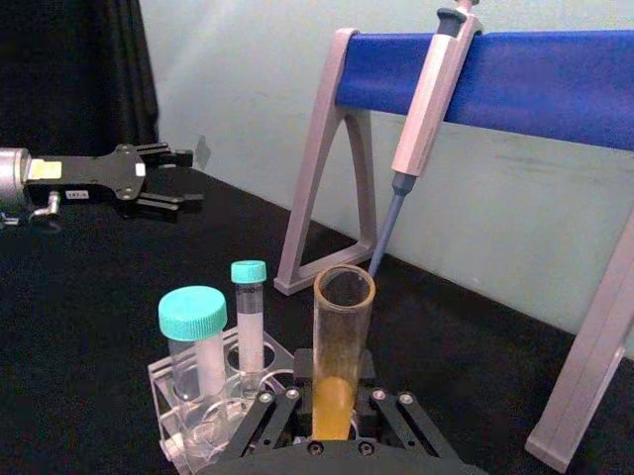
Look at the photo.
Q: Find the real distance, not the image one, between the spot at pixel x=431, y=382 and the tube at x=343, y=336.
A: 244mm
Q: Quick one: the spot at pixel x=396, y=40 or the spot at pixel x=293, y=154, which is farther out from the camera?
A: the spot at pixel x=293, y=154
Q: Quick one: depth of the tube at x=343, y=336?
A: 114mm
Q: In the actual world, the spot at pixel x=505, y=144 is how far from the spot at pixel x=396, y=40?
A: 158mm
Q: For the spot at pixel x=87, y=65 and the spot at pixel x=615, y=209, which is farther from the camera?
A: the spot at pixel x=87, y=65
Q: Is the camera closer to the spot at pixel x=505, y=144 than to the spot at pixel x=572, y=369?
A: no
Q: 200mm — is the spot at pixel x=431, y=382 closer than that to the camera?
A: no
